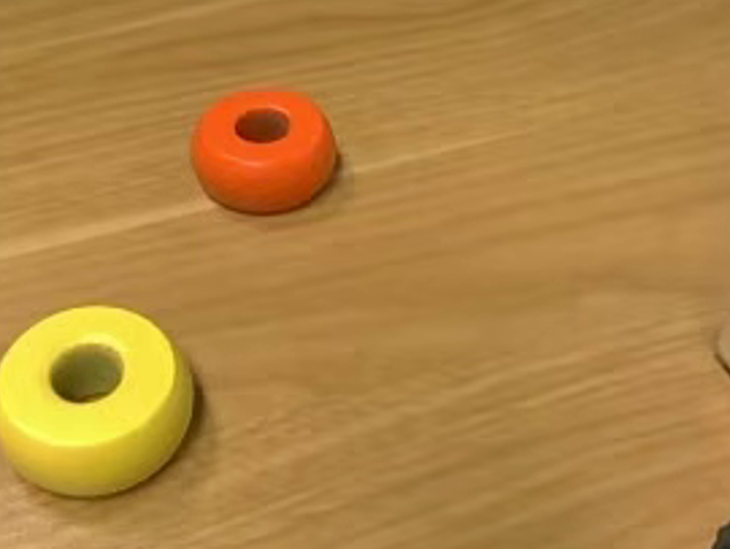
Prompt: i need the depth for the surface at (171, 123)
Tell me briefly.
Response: About 34.5 centimetres.

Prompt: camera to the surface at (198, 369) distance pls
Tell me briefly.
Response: The camera is 27.3 centimetres from the surface at (198, 369).

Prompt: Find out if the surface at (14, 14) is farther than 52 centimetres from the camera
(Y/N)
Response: N

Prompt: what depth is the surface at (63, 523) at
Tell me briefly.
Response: Somewhere near 23.9 centimetres.

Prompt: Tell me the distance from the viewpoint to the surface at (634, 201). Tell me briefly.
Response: 32.5 centimetres, roughly.

